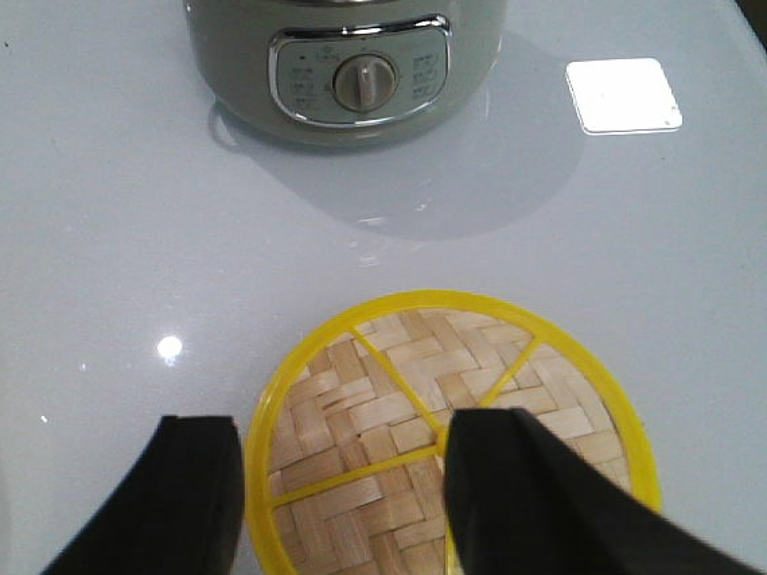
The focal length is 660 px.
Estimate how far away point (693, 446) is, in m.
0.386
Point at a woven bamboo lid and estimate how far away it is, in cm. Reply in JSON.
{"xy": [346, 442], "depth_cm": 35.9}
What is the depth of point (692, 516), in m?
0.364
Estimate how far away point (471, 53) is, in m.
0.462
